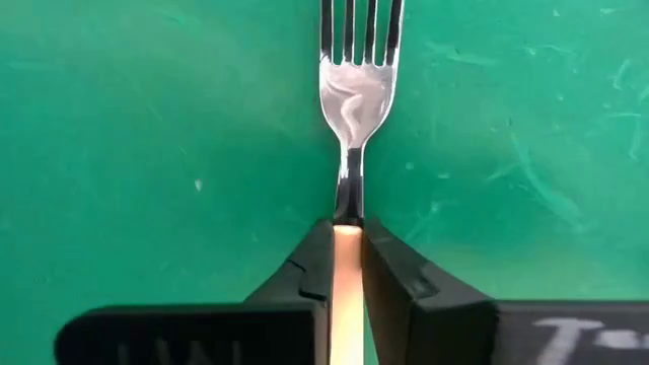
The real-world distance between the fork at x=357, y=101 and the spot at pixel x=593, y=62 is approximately 7cm.
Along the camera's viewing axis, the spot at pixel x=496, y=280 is 11cm out.
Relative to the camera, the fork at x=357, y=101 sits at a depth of 10cm.
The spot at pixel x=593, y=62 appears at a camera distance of 9cm.
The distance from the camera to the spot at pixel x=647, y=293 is 10cm.
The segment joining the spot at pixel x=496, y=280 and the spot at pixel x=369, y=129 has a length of 7cm.
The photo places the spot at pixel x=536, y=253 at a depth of 11cm.
